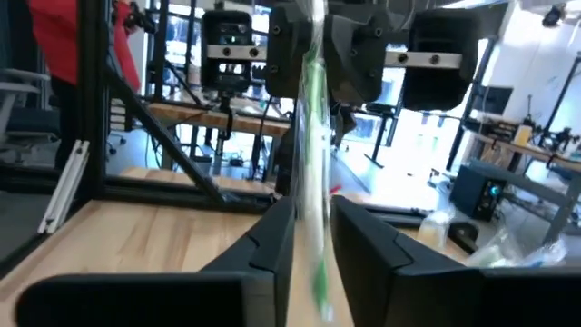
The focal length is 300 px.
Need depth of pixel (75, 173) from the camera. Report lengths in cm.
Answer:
about 46.4 centimetres
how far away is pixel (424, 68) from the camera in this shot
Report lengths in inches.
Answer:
about 7.8 inches
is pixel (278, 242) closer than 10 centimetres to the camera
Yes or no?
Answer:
yes
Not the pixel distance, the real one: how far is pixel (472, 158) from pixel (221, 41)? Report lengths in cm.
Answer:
about 404.1 centimetres
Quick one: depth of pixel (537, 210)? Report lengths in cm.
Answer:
about 273.3 centimetres
